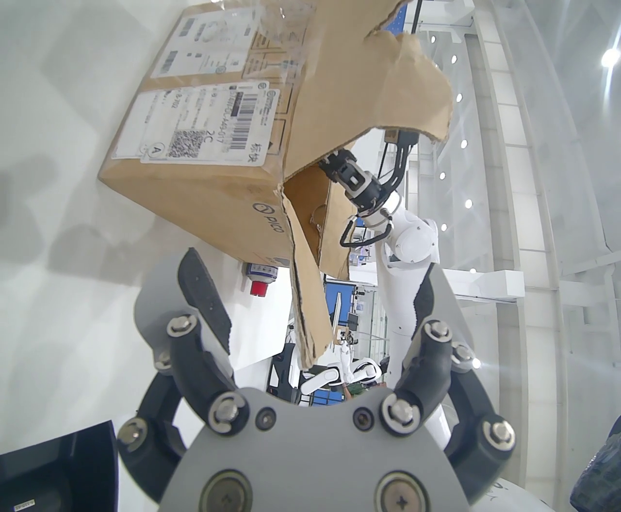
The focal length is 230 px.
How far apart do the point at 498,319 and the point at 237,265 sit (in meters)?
6.406

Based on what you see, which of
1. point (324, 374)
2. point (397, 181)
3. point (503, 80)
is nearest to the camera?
point (397, 181)

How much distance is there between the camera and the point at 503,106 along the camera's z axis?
500.2 cm

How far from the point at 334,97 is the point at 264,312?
579 millimetres

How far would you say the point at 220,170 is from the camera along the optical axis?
171mm

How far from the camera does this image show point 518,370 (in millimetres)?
4368

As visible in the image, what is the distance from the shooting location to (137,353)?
24.3 cm

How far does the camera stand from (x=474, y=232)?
18.294ft

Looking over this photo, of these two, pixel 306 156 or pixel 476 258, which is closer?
pixel 306 156

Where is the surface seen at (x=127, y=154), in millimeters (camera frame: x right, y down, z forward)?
(-161, -85, 187)

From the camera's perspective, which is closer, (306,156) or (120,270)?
(306,156)

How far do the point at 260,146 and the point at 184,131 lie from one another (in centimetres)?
7.2

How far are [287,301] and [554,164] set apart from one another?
6.221 meters

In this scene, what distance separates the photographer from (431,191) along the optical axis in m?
6.679

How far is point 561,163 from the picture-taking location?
4090 millimetres

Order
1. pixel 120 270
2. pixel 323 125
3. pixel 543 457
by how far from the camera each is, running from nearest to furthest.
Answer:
pixel 323 125
pixel 120 270
pixel 543 457

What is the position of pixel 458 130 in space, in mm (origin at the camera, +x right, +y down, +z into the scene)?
(3788, -3389, 6069)

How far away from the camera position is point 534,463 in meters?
3.689

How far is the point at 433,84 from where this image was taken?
0.112 m

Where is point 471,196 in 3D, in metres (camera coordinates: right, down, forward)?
(3.888, -1.513, 5.738)

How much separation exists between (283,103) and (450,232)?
6.982 m

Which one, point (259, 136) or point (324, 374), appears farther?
point (324, 374)

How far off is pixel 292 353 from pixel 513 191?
5.576 metres
